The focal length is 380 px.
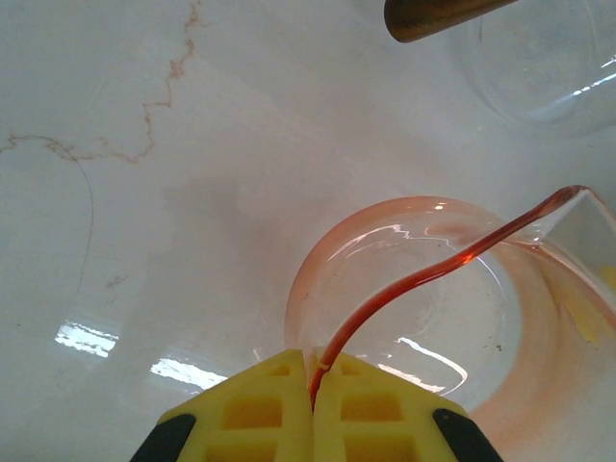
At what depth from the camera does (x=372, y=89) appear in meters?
0.188

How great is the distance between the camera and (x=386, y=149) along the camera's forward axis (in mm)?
193

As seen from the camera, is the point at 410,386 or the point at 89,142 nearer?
the point at 410,386

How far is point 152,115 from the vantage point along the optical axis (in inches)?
6.40

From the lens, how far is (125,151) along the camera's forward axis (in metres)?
0.161

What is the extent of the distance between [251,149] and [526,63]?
0.163 m

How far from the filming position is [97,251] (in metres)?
0.161

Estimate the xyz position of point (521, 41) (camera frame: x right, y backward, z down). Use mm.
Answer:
(119, -209, -105)

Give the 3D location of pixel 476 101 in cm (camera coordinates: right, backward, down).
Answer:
(9.2, -20.5, -7.0)

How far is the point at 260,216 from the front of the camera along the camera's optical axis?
17.8 centimetres

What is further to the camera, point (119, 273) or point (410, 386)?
point (119, 273)

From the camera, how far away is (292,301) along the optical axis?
0.603 ft

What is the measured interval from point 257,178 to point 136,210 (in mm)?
55

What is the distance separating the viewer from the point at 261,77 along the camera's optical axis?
0.569ft

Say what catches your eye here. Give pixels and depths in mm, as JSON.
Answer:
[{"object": "brown handle", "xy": [432, 15], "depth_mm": 142}]

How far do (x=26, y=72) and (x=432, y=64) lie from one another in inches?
7.27

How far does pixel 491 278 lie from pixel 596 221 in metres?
0.081

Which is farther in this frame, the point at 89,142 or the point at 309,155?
the point at 309,155
